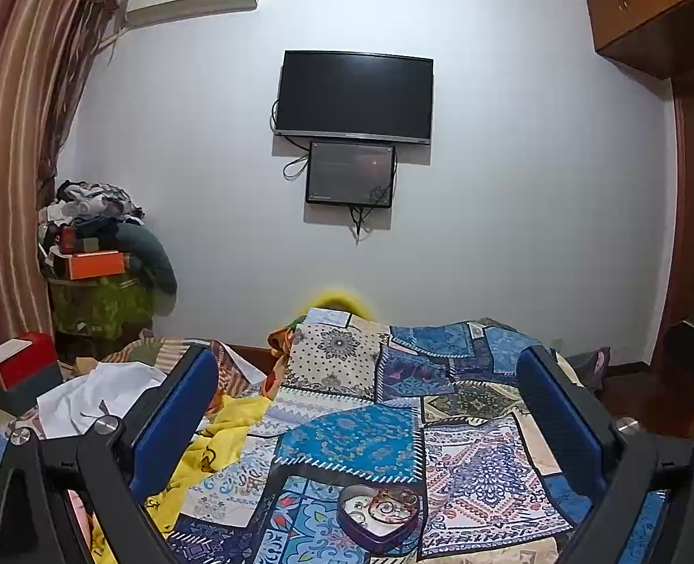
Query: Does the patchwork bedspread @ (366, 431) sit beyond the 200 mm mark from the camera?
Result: yep
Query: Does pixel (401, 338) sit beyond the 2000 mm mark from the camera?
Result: nope
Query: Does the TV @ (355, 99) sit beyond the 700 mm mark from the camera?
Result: yep
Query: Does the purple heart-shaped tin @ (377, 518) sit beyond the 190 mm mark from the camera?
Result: yep
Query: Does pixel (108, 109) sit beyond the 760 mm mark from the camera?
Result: yep
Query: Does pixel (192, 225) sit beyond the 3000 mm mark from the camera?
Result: nope
